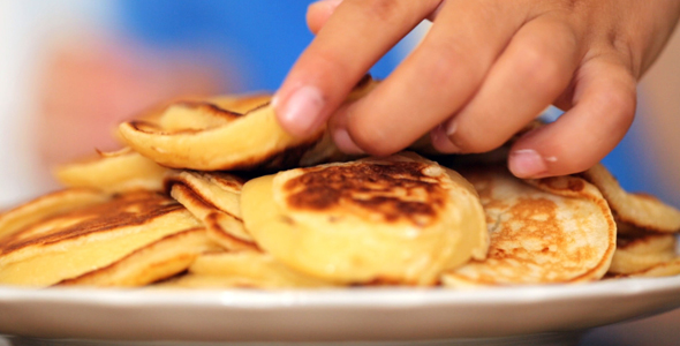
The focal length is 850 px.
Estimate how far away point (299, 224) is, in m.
0.190
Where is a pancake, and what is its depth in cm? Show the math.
Location: (227, 138)
Edges: (123, 138), (331, 141)
Apparent span = √((331 - 123)² + (141 - 138)²) = 208 px
Physical span ≈ 5.5 cm
Distance from the camera = focal length × physical span / apparent span = 850 × 5.5 / 208 = 22.5 cm
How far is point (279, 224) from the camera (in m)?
0.192
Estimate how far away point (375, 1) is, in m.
0.234
